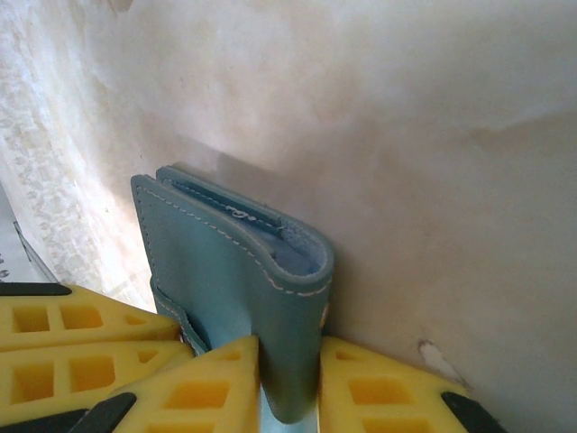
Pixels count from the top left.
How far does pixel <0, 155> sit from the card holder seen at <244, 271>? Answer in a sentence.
The estimated distance from pixel <0, 155> to the card holder seen at <244, 271> is 18.4in.
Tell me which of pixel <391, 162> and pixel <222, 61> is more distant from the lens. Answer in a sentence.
In this photo, of pixel <391, 162> and pixel <222, 61>, the more distant one is pixel <222, 61>.
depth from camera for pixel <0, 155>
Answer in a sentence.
As far as I can tell, pixel <0, 155> is 16.0in from the camera.
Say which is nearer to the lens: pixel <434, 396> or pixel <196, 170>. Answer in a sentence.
Between pixel <434, 396> and pixel <196, 170>, the one that comes first in depth is pixel <434, 396>.
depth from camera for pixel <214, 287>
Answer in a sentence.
From the lens, pixel <214, 287> is about 3.7in away.
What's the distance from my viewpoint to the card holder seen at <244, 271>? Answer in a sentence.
The range from the camera to the card holder seen at <244, 271> is 3.1in.
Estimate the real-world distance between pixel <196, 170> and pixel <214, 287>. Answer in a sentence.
A straight line from pixel <196, 170> to pixel <214, 287> would be 1.5in long.
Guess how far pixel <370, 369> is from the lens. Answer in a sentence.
The scene depth at pixel <370, 369> is 2.8in.
